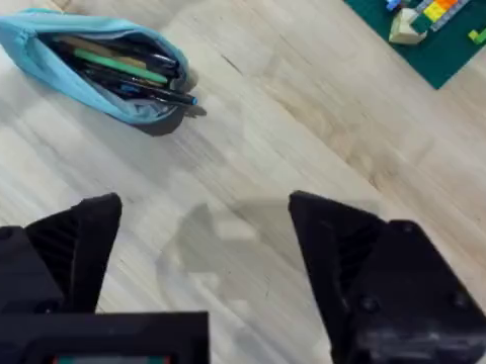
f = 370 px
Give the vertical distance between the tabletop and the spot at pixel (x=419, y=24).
6.7 centimeters

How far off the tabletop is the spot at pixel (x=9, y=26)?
9.3 centimeters

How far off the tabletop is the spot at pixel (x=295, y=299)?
0.0 centimeters

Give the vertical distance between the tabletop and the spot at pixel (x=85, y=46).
3.5 centimeters

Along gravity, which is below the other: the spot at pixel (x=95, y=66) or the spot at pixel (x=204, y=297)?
the spot at pixel (x=204, y=297)

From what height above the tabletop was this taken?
45.5 centimeters

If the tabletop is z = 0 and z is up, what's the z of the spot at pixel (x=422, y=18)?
6.8 centimeters

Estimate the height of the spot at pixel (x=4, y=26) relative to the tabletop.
9.0 centimeters

